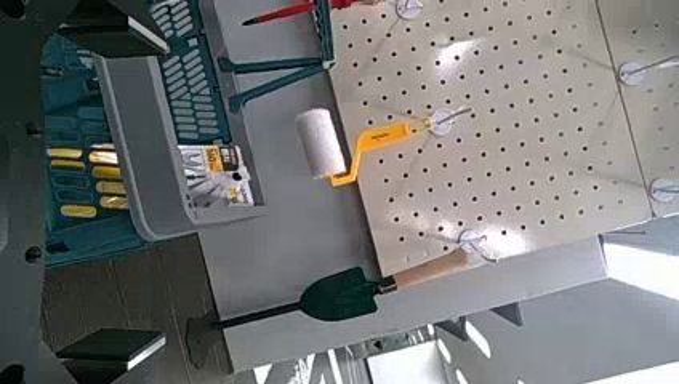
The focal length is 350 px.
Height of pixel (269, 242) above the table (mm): 0
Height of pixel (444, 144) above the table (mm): 29
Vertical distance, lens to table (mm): 533
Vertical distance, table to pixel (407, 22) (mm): 28
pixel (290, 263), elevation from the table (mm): 0
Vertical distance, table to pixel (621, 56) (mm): 26
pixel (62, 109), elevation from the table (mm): 344
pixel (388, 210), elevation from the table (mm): 30
